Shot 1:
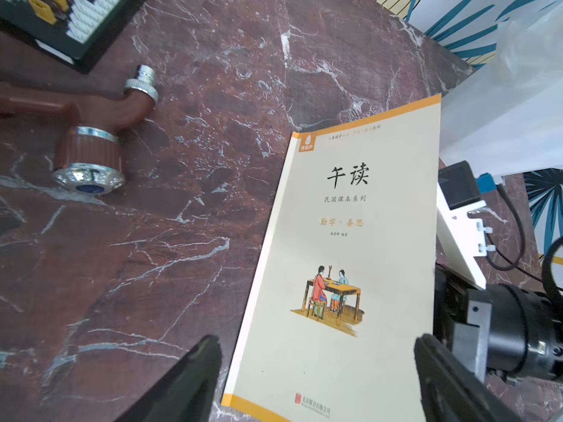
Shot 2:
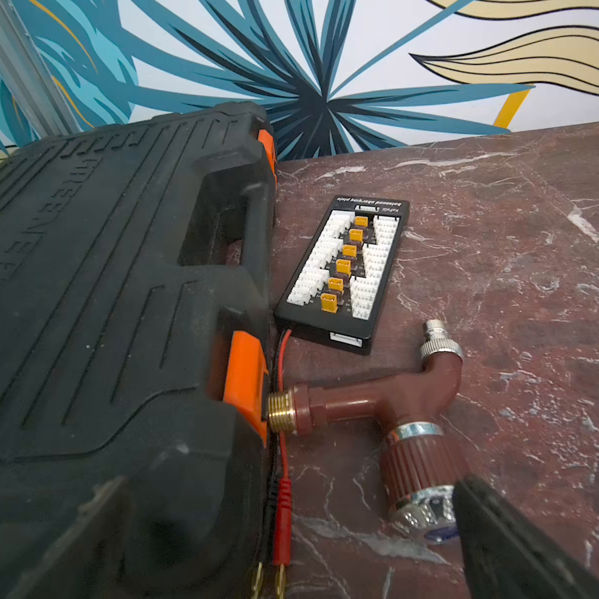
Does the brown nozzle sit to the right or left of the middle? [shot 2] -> right
